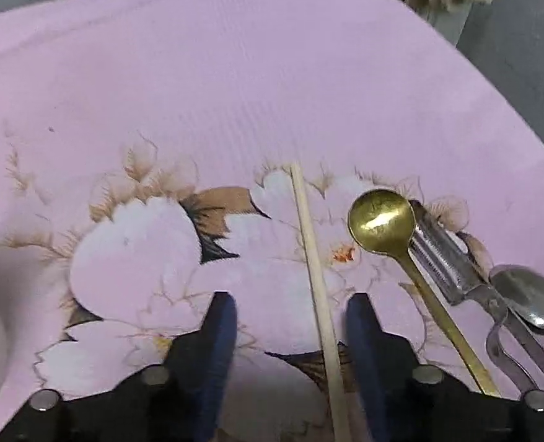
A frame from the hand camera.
Question: ok so the point at (11, 358) and the point at (245, 149), which one is further away from the camera in this shot
Return JSON.
Answer: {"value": "point at (245, 149)"}

Question: the depth at the point at (201, 66) (cm)? Return JSON.
Answer: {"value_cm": 21.1}

Question: Please report the distance between the lens and the point at (224, 276). I need it in cm. Return JSON.
Answer: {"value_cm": 13.4}

Question: Give me the direct distance from the point at (224, 276) to the point at (11, 358). I need it in cm. Return JSON.
Answer: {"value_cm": 8.7}

Question: If you measured from the camera, would the point at (310, 113) or the point at (512, 237) be closer? Return JSON.
Answer: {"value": "point at (512, 237)"}

Question: What's the distance between the point at (201, 66) and the point at (245, 149) (cm)? Return JSON.
Answer: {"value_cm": 7.6}

